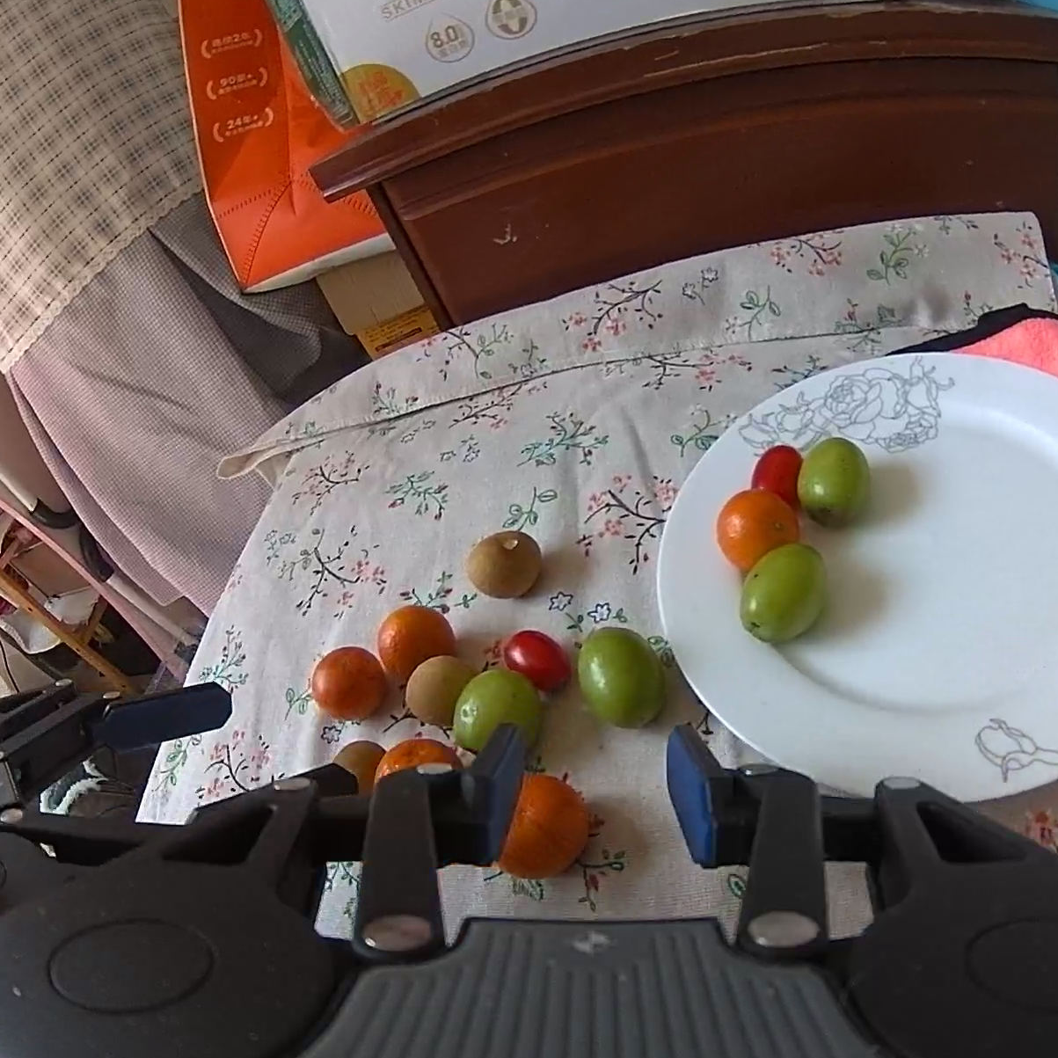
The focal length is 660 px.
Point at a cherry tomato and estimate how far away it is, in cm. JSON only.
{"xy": [527, 652], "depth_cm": 23.4}
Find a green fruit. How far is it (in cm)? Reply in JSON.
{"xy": [620, 671], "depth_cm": 20.8}
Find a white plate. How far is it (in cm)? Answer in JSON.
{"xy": [1005, 623], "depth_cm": 18.3}
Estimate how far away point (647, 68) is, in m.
0.260
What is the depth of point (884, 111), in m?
0.268
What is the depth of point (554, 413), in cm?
35.4
